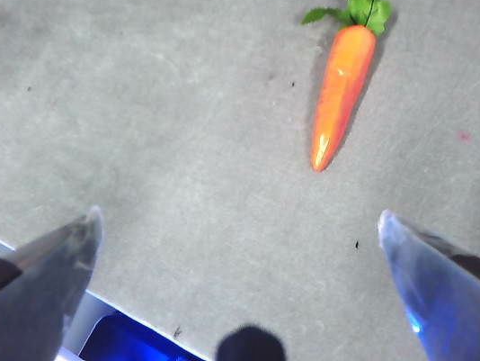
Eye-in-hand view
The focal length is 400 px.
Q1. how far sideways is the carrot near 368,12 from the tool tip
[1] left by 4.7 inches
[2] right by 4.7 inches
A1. 2

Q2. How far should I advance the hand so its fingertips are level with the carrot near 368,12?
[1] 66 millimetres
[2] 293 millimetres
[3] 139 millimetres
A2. 2

